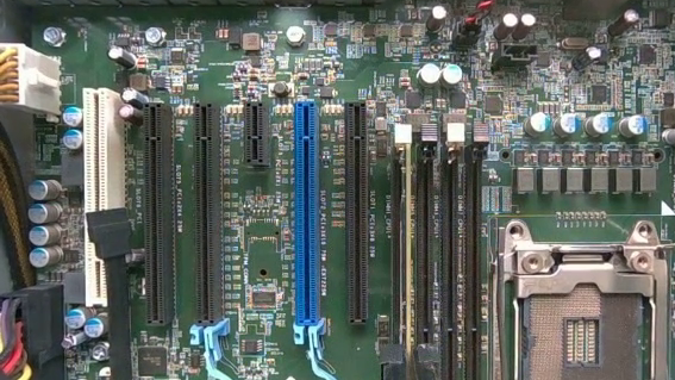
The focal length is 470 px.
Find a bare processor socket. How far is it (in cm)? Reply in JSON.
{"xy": [583, 330], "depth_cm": 19.8}
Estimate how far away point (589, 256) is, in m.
0.197
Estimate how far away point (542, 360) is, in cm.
19.7
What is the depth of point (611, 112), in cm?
20.0
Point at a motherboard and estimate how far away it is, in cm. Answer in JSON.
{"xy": [274, 91], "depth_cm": 19.5}
